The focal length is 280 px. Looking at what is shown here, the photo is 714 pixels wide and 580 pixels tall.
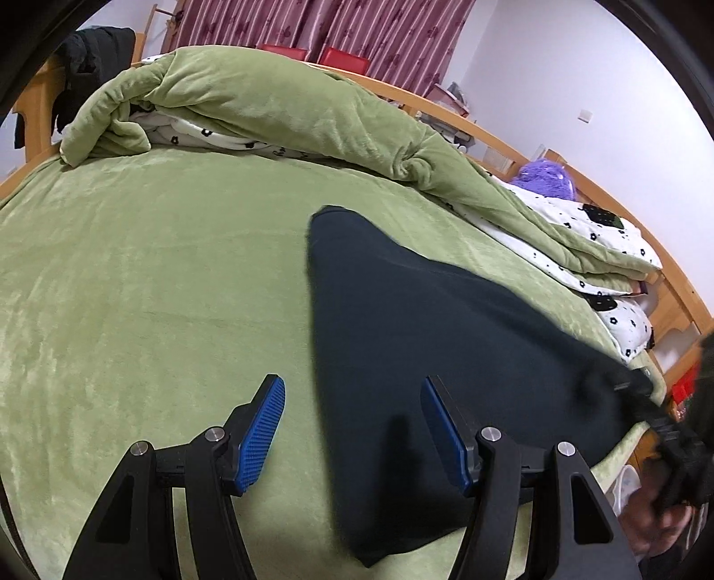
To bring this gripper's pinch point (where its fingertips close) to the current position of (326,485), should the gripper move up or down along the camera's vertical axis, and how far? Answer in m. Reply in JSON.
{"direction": "down", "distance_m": 0.086}

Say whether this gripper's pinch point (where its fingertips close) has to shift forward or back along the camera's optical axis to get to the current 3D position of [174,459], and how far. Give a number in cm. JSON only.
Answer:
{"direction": "back", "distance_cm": 6.6}

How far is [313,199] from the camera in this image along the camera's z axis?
0.436 meters

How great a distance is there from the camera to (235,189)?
0.391 m

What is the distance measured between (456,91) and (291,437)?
2445 mm

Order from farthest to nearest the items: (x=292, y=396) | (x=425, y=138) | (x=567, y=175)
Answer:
1. (x=567, y=175)
2. (x=425, y=138)
3. (x=292, y=396)

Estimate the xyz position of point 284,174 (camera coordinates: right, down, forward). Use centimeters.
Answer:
(-13.2, -26.7, 48.0)

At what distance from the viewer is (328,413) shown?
0.633 feet

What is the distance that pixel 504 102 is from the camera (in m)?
1.334

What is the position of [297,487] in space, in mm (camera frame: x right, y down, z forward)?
(-37, 119, 156)

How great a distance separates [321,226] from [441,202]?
1.486ft

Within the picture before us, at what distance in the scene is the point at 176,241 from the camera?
0.896 feet

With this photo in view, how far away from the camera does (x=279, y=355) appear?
22.3cm

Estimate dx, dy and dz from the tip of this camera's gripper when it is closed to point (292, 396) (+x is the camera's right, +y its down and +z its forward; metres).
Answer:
(-0.046, 0.032, 0.072)

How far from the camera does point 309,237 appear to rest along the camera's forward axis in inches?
13.16

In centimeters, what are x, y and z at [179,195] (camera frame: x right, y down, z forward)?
(-26.9, -18.0, 33.9)

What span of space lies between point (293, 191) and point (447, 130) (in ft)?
6.389

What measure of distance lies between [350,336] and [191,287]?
0.539 ft

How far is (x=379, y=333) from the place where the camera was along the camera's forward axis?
0.223 meters

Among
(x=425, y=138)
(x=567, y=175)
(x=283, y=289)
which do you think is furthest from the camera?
(x=567, y=175)

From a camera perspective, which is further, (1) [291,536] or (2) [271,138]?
(2) [271,138]

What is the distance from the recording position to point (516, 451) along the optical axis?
0.065 meters

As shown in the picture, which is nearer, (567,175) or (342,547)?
(342,547)

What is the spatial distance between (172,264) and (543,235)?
2.737 feet

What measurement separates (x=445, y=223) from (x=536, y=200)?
1.696 ft

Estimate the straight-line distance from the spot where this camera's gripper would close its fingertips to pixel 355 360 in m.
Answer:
0.080

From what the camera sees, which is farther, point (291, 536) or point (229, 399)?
point (229, 399)
